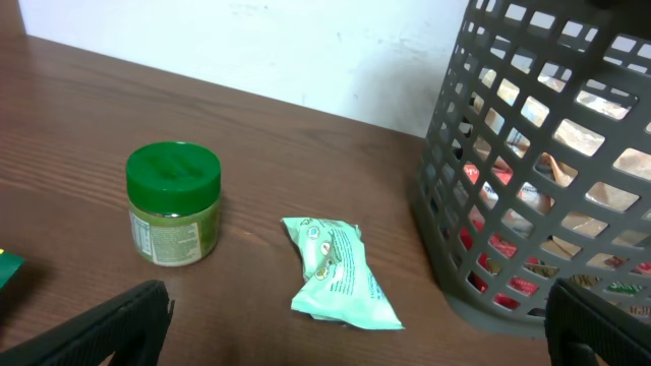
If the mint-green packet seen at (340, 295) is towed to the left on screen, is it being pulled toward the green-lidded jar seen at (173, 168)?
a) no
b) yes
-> b) yes
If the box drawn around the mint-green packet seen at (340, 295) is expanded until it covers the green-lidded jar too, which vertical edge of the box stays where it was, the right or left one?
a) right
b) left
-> a) right
